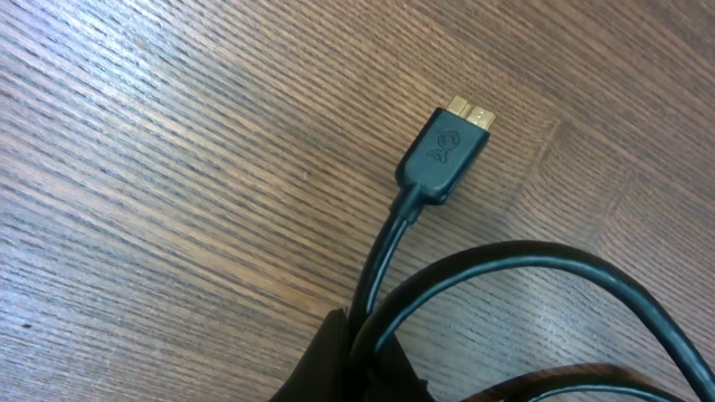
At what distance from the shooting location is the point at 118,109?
0.311 ft

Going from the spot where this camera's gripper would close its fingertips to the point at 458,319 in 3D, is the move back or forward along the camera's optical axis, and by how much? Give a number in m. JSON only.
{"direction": "forward", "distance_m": 0.027}

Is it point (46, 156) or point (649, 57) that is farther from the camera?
point (649, 57)

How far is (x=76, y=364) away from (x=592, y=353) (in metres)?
0.171

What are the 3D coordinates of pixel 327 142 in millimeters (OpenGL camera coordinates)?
(-9, 18, -107)

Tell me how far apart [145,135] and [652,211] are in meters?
0.173

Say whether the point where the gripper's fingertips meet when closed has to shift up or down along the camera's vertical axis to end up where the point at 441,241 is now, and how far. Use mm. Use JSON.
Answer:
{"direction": "up", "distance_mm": 21}

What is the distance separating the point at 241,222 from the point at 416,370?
75 mm

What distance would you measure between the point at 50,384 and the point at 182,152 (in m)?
0.073

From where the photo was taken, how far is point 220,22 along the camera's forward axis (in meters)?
0.097

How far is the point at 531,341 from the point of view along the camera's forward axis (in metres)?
0.129

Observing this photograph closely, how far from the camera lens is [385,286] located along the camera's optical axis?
116 mm

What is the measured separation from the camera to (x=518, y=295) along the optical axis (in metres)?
0.127

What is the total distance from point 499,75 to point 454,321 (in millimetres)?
82

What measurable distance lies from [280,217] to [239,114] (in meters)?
0.031

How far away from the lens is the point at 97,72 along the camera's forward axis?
9.3cm

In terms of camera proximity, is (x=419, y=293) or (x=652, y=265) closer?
(x=419, y=293)

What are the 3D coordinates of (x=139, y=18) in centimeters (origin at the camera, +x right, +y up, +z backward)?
(-5.7, 4.8, -9.3)

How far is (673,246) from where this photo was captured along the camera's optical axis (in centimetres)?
13.8

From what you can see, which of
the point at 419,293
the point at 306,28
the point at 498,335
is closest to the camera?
the point at 419,293

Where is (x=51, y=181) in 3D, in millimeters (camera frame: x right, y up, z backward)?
(-80, 5, -93)

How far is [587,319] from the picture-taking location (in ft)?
0.438

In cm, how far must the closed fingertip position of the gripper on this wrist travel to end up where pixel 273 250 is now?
3.3

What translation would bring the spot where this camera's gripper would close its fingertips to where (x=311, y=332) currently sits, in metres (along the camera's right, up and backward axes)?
(-0.014, -0.007, -0.017)

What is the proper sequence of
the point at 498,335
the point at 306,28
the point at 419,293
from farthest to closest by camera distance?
1. the point at 498,335
2. the point at 306,28
3. the point at 419,293

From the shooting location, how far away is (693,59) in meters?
0.131

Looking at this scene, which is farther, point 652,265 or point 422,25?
point 652,265
